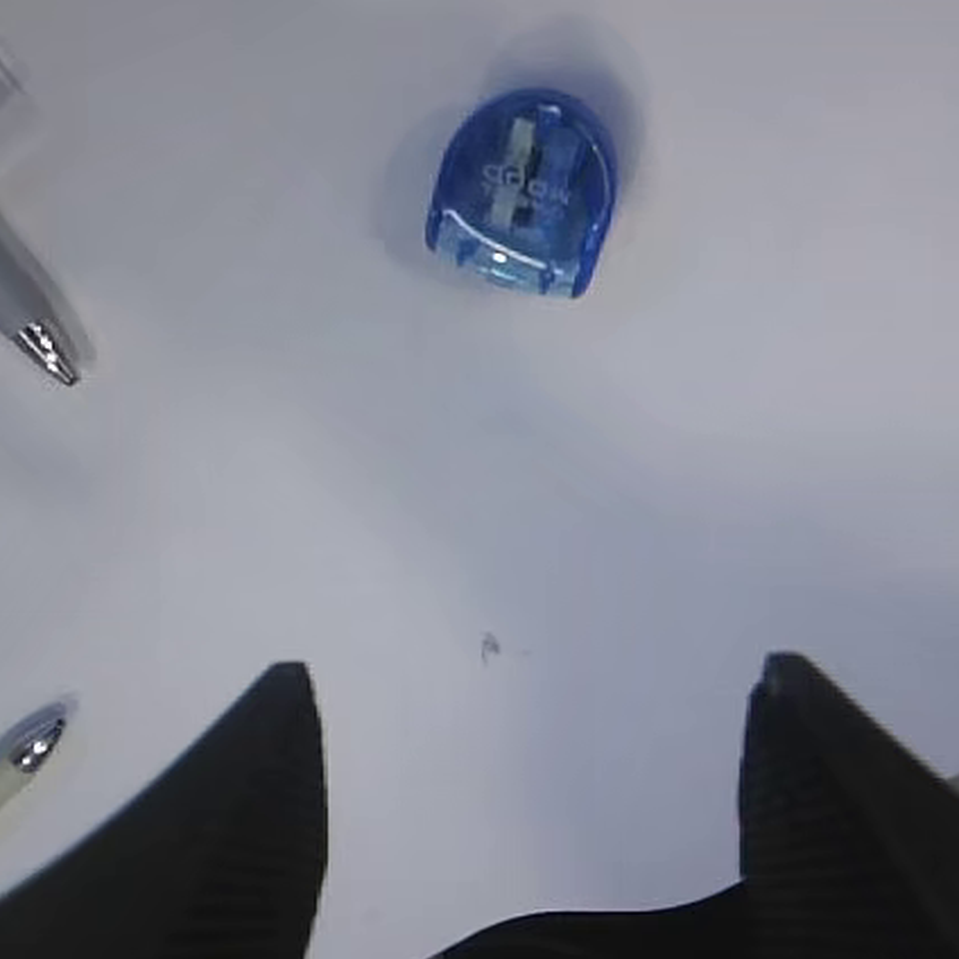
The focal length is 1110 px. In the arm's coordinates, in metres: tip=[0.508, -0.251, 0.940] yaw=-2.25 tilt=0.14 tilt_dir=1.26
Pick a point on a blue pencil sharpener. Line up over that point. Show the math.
Blue pencil sharpener: pixel (525, 191)
Where the gripper would land: (593, 284)
Gap right in the picture ≈ -0.014 m
Gap up in the picture ≈ 0.024 m
Picture right, in the arm's axes = (cos(yaw), sin(yaw)) = (cos(-2.25), sin(-2.25)) = (-0.628, -0.778)
Picture up, in the arm's axes = (-sin(yaw), cos(yaw)) = (0.778, -0.628)
Move = gap right × picture right + gap up × picture up = -0.014 × (-0.628, -0.778) + 0.024 × (0.778, -0.628) = (0.027, -0.004) m
Goal = tip + move = (0.508, -0.251) + (0.027, -0.004) = (0.535, -0.255) m
Distance to move = √(0.027² + (-0.004)²) = 0.027 m
Lined up to begin with (within 0.02 m)? 0.027 ≥ 0.02, so no
